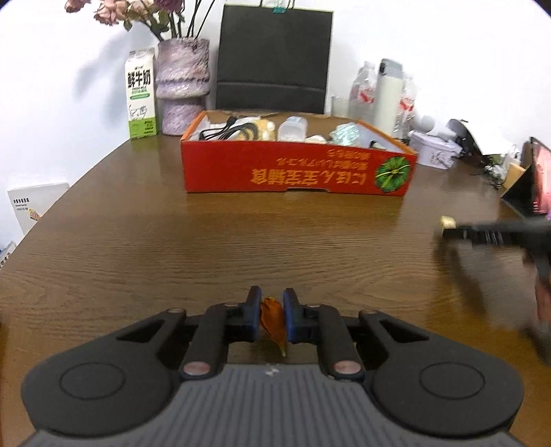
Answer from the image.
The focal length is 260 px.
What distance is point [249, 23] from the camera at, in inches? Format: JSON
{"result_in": 16.5}

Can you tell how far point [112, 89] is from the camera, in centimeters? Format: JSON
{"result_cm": 53.7}

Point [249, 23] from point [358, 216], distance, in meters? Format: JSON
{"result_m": 0.473}

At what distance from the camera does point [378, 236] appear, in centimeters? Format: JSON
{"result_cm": 26.3}

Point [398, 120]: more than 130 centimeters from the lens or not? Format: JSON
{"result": false}

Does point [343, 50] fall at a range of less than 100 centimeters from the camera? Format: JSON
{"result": true}

